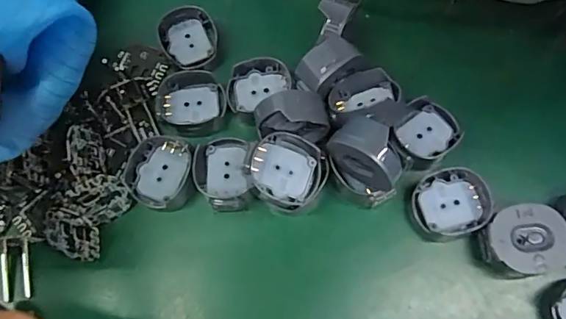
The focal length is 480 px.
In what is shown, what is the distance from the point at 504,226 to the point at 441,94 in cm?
8.0

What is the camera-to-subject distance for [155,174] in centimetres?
18.9

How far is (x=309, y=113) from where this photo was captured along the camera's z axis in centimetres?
17.7

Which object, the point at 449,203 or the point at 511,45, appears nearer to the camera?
the point at 449,203

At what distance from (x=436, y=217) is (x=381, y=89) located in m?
0.055

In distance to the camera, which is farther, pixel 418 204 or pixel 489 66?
pixel 489 66

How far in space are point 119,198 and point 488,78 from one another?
0.170 m

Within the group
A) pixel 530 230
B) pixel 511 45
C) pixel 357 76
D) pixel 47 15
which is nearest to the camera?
pixel 47 15

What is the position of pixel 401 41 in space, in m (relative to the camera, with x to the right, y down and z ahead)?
(0.058, -0.058, 0.234)

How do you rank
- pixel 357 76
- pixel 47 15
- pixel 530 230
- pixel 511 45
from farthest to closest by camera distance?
pixel 511 45 > pixel 357 76 > pixel 530 230 > pixel 47 15

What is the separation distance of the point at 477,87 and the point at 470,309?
14.7 centimetres

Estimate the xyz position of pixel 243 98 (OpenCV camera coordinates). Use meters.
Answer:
(-0.017, -0.026, 0.201)

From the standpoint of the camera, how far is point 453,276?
30.7 cm

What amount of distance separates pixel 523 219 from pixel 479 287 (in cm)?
14.0

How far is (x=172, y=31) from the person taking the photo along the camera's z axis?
21.3cm

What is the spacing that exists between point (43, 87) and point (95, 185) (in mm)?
39

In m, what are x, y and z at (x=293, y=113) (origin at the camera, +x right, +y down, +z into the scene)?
(0.004, -0.017, 0.174)

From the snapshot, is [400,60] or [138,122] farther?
[400,60]

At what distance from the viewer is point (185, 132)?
20.2 cm

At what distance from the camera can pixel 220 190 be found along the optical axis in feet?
0.606

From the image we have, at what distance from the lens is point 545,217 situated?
0.170 m

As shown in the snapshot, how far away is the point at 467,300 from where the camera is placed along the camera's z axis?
0.974 ft

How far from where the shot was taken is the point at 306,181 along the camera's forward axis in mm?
177
